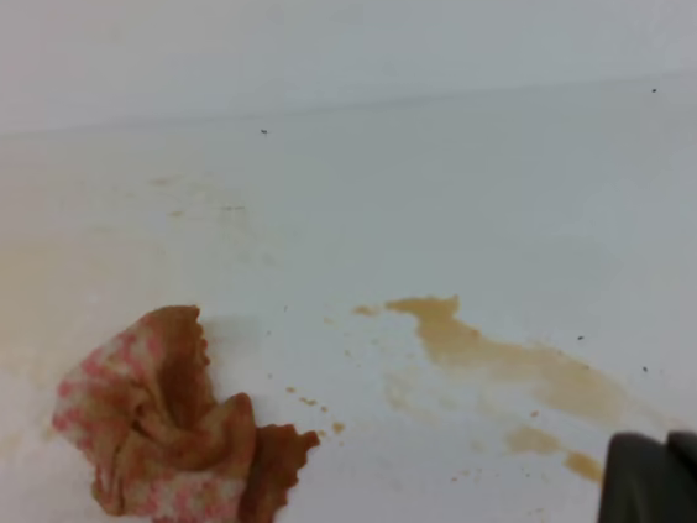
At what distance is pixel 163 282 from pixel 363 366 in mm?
139

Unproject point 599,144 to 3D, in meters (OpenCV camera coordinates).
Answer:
(0.179, -0.083, 0.543)

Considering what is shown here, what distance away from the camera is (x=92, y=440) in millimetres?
320

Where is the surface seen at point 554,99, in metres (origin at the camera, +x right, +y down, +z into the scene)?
(0.161, -0.126, 0.596)

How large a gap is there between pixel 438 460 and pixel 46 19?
0.44 metres

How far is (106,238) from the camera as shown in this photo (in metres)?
0.48

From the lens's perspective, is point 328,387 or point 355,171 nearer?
point 328,387

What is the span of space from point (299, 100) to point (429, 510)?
0.38m

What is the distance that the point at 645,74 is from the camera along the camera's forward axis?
2.024 ft

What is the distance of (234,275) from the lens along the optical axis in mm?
446

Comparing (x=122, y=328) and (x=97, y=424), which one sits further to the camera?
(x=122, y=328)

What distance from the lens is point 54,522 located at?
1.037ft

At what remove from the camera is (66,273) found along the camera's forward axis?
454mm

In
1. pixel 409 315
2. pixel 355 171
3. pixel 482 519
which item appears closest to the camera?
pixel 482 519

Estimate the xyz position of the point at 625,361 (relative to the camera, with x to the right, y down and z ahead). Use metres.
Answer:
(0.138, 0.050, 0.375)

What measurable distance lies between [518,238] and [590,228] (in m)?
0.04

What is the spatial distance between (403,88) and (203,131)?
16.2 cm

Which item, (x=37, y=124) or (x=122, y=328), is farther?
(x=37, y=124)

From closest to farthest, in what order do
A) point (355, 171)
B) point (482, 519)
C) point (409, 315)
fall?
point (482, 519) → point (409, 315) → point (355, 171)

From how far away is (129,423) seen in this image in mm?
322

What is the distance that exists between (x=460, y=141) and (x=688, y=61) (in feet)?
0.70

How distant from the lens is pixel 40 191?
53.0 cm

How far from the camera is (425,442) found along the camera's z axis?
1.118ft
